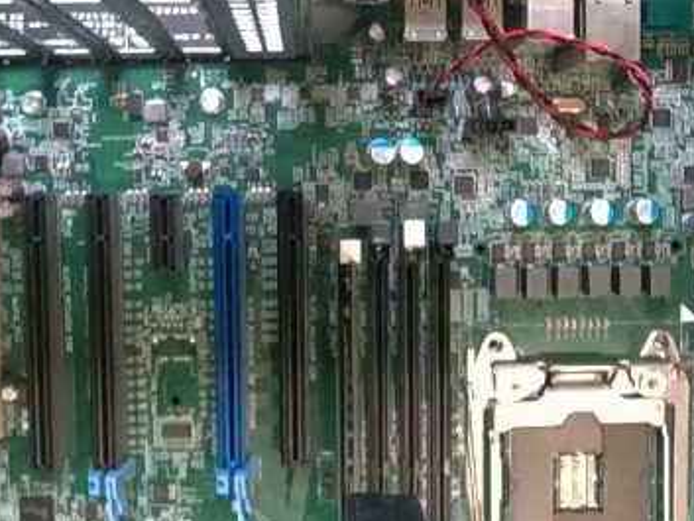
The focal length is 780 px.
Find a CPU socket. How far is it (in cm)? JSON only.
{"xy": [580, 441], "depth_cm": 25.8}
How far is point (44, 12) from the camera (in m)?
0.19
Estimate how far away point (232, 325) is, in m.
0.25
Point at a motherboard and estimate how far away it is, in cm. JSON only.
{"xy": [203, 299], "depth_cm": 25.7}
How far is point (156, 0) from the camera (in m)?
0.18
